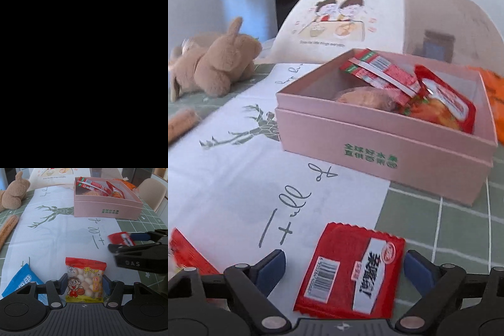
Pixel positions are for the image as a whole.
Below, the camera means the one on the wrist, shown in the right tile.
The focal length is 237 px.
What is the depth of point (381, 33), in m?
0.332
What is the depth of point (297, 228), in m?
0.179
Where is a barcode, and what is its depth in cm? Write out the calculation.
Pixel: (322, 280)
Opposite edges: (311, 275), (333, 283)
Span in the image = sqrt((333 - 311)^2 + (283 - 275)^2) = 23 px
Actual span ≈ 1.3 cm
Depth = focal length * actual span / span in the image = 237 * 1.3 / 23 = 13.4 cm
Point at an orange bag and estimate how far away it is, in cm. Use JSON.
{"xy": [503, 109], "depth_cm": 24.5}
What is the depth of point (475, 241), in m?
0.166
